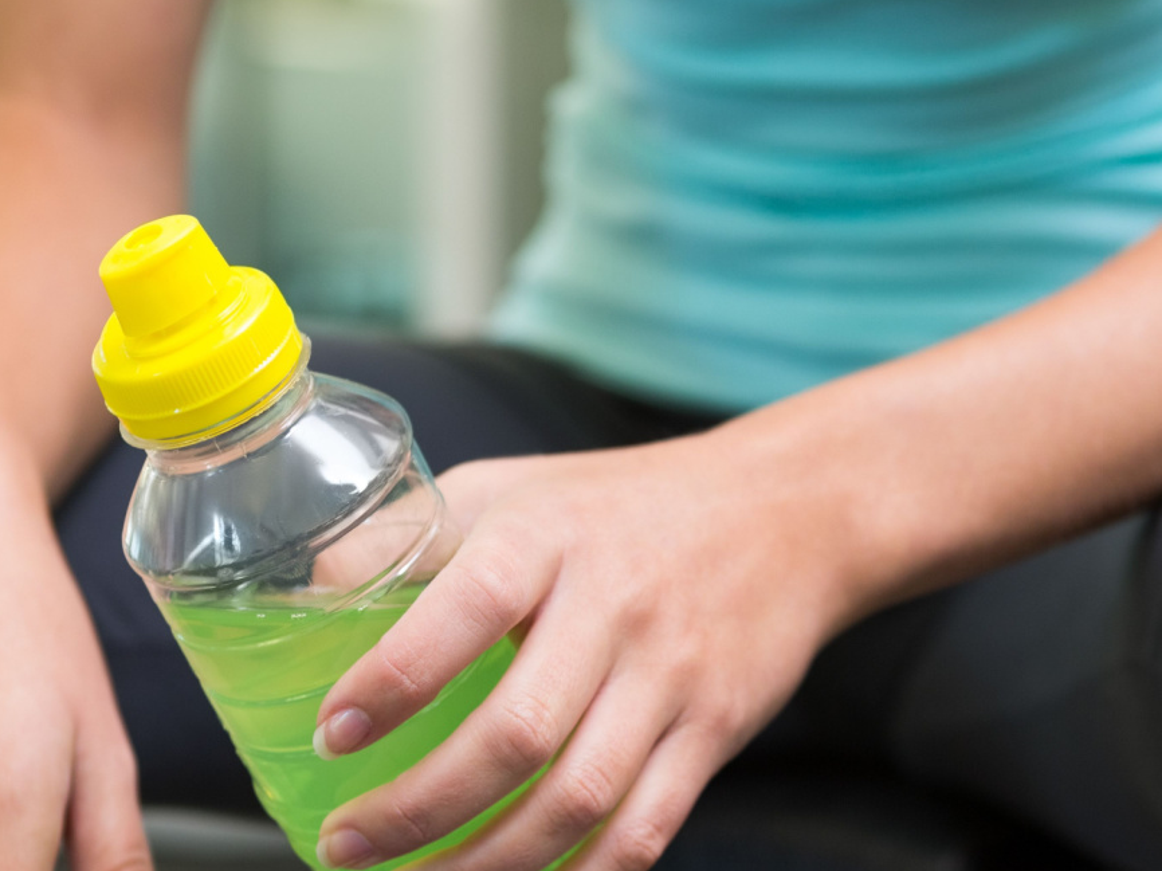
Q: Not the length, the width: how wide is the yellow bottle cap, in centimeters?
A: About 4.3 cm.
